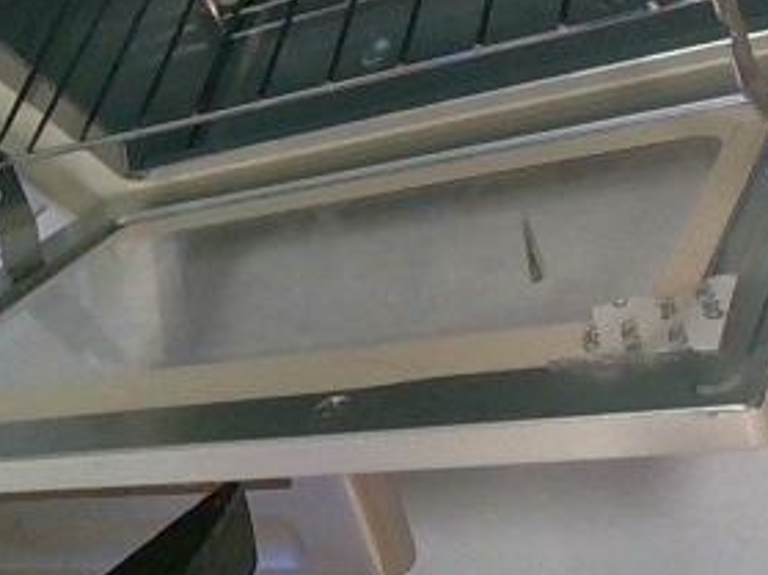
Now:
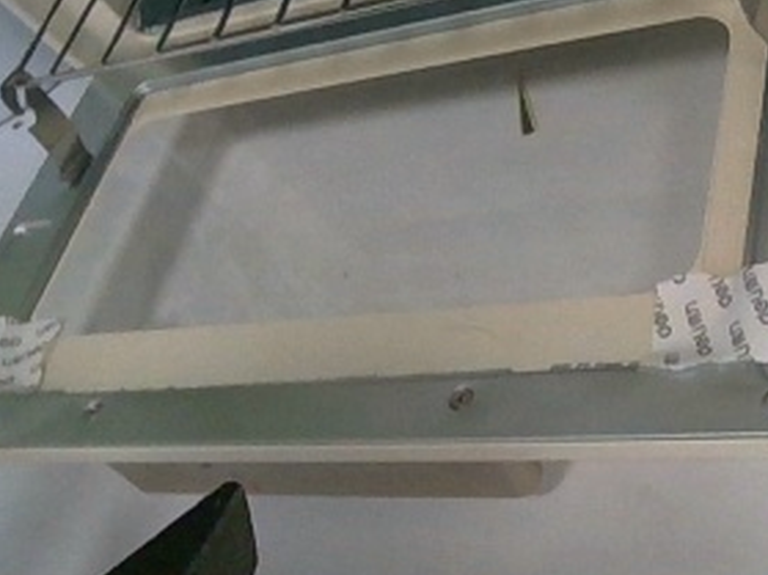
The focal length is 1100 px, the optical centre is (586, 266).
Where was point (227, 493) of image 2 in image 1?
on the gripper
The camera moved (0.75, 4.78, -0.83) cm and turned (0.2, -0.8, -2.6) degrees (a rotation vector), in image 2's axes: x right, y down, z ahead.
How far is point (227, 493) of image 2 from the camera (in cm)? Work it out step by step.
Match in image 1: it moves with the camera, so can't triangulate
Estimated depth ≈ 9.6 cm
